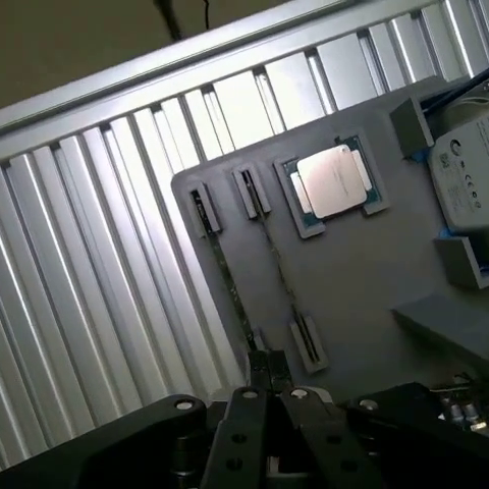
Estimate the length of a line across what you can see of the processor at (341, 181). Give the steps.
True span ≈ 6.0 cm
Edges: (291, 203), (372, 168)
Apparent span = √((372 − 291)² + (203 − 168)²) = 88 px
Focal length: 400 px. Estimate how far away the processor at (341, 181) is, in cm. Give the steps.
Distance = focal length × true span ÷ apparent span = 400 × 6.0 ÷ 88 = 27.3 cm
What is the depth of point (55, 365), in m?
0.30
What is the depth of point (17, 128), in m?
0.30
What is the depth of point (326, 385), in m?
0.28
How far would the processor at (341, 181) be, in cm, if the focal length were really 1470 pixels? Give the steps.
Distance = focal length × true span ÷ apparent span = 1470 × 6.0 ÷ 88 = 100.2 cm
